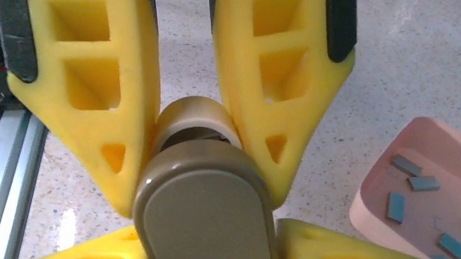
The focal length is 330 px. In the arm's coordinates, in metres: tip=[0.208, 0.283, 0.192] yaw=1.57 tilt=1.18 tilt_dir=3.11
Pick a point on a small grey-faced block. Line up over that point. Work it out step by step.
Small grey-faced block: pixel (422, 184)
Where the gripper would land: (222, 234)
Offset right in the image ≈ 0.200 m
Offset up in the image ≈ 0.115 m
Image right, in the arm's axes = (cos(yaw), sin(yaw)) = (cos(1.57), sin(1.57)) = (0.001, 1.000)
Image up, in the arm's axes = (-sin(yaw), cos(yaw)) = (-1.000, 0.001)
Move = offset right * image right + offset up * image up = 0.200 * (0.001, 1.000) + 0.115 * (-1.000, 0.001) = (-0.115, 0.200) m
Goal = tip + move = (0.208, 0.283) + (-0.115, 0.200) = (0.093, 0.483) m
Length of the move = sqrt((-0.115)^2 + 0.200^2) = 0.231 m
Already lined up (within 0.02 m)? 0.231 >= 0.02, so no
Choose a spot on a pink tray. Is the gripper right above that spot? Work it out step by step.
Pink tray: pixel (448, 157)
Where the gripper would land: (222, 234)
Offset right in the image ≈ 0.228 m
Offset up in the image ≈ 0.138 m
Image right, in the arm's axes = (cos(yaw), sin(yaw)) = (cos(1.57), sin(1.57)) = (0.001, 1.000)
Image up, in the arm's axes = (-sin(yaw), cos(yaw)) = (-1.000, 0.001)
Move = offset right * image right + offset up * image up = 0.228 * (0.001, 1.000) + 0.138 * (-1.000, 0.001) = (-0.138, 0.228) m
Goal = tip + move = (0.208, 0.283) + (-0.138, 0.228) = (0.070, 0.511) m
Length of the move = sqrt((-0.138)^2 + 0.228^2) = 0.267 m
Lined up (within 0.02 m)? 0.267 >= 0.02, so no
